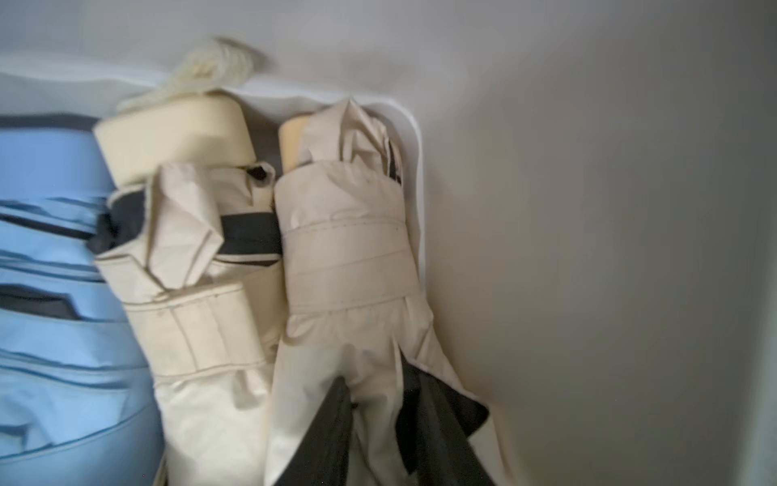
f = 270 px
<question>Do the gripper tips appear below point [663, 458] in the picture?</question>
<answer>No.</answer>
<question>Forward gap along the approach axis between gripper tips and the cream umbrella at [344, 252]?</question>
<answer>Around 3 centimeters.</answer>
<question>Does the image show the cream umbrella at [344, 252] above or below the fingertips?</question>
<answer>Above.</answer>
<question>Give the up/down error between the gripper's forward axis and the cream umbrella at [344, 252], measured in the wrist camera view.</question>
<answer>Up: 4 centimeters.</answer>
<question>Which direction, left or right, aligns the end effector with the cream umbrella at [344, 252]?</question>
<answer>Left.</answer>
